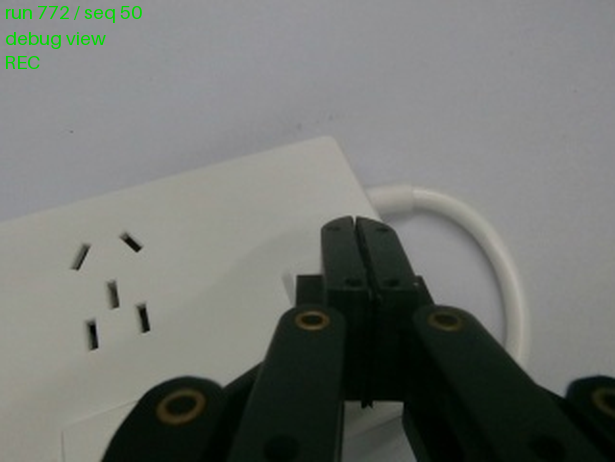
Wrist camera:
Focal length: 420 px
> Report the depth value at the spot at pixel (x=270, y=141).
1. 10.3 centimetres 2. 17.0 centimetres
2
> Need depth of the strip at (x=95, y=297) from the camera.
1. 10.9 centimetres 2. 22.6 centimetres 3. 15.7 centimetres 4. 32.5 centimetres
1
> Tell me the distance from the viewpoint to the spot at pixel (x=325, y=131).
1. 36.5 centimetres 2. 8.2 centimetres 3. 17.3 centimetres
3
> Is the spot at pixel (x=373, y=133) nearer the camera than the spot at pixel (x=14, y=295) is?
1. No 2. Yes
1
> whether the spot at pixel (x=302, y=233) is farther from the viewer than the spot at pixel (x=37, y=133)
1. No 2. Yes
1
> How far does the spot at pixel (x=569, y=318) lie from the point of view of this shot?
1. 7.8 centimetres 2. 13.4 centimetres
2
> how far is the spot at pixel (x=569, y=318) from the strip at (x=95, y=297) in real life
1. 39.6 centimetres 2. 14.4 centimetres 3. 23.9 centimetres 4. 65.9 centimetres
2
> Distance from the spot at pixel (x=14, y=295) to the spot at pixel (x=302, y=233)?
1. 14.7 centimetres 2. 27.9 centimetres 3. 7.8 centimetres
3
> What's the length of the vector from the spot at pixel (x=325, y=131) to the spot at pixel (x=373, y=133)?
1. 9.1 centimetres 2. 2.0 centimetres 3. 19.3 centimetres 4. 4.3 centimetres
2
